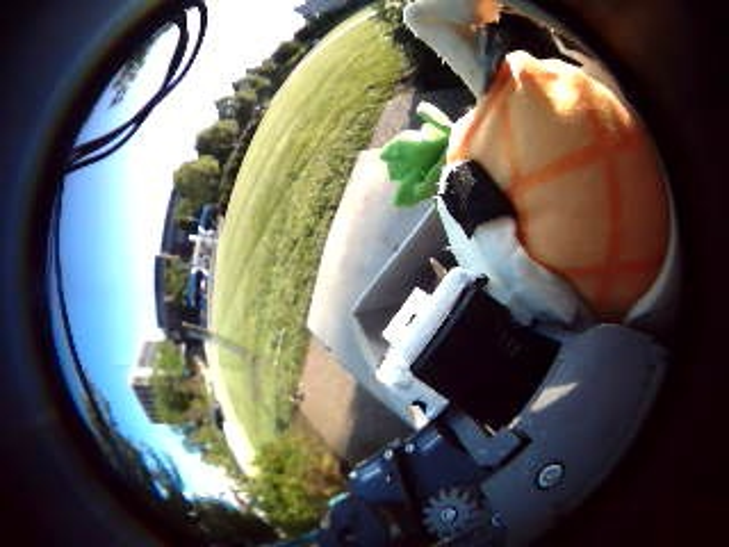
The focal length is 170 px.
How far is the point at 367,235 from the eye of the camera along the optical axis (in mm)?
406

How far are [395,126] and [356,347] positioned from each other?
1358 millimetres

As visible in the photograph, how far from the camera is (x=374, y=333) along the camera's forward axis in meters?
0.20

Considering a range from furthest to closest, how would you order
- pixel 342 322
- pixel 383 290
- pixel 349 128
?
pixel 349 128 > pixel 342 322 > pixel 383 290

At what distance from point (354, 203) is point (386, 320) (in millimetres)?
333

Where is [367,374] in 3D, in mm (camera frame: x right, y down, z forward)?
(9, 254, 381)

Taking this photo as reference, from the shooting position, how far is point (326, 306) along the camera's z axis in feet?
1.60

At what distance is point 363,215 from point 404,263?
27.9 cm

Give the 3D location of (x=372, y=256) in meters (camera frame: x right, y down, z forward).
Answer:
(0.019, -0.031, 0.393)

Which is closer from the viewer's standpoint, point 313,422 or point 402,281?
point 402,281

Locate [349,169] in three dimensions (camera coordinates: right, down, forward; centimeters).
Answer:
(-11.4, -79.9, 126.1)

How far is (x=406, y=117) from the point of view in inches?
36.63

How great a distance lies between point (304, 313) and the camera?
1497 mm

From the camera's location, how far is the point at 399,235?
35.1 centimetres

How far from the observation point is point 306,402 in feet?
4.78

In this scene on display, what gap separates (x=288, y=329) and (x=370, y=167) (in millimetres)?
1758

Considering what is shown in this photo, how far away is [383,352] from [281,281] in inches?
75.88

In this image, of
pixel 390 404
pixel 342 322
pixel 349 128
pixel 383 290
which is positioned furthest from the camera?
pixel 349 128

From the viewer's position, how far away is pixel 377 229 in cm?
39.1

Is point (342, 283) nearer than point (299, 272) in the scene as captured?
Yes

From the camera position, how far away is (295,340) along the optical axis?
158.3 centimetres

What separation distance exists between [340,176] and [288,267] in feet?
3.52

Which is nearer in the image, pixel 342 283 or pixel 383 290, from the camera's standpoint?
pixel 383 290
